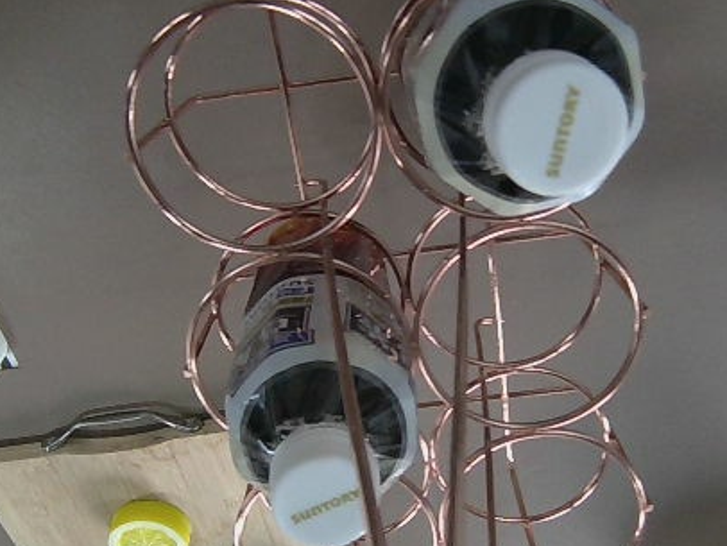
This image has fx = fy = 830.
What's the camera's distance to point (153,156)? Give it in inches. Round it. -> 19 inches.
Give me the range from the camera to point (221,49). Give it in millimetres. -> 449 millimetres.
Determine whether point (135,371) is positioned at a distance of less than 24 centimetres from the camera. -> No.
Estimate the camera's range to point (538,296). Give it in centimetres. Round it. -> 53 centimetres.
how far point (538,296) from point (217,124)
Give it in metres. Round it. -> 0.22 metres.
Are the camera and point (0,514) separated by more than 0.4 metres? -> Yes.
